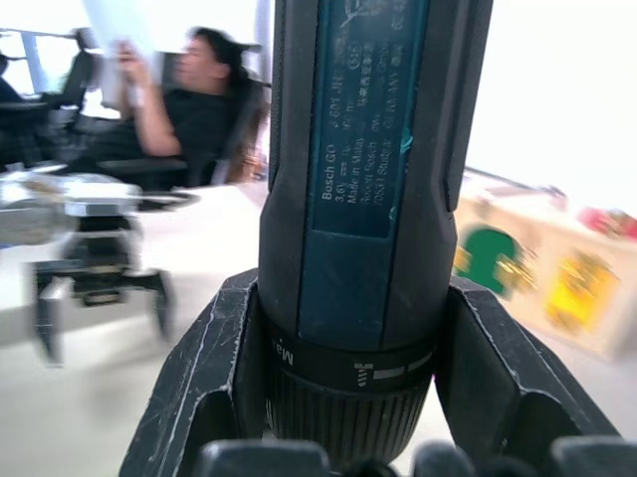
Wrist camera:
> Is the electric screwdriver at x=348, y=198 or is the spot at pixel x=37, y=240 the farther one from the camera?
The spot at pixel x=37, y=240
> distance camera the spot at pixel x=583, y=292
41.3 cm
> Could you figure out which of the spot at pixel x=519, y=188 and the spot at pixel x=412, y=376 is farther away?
The spot at pixel x=519, y=188
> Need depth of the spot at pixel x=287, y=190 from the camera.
6.5 cm
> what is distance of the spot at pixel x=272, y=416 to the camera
8.5 cm
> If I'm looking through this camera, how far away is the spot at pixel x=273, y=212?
6.8 cm
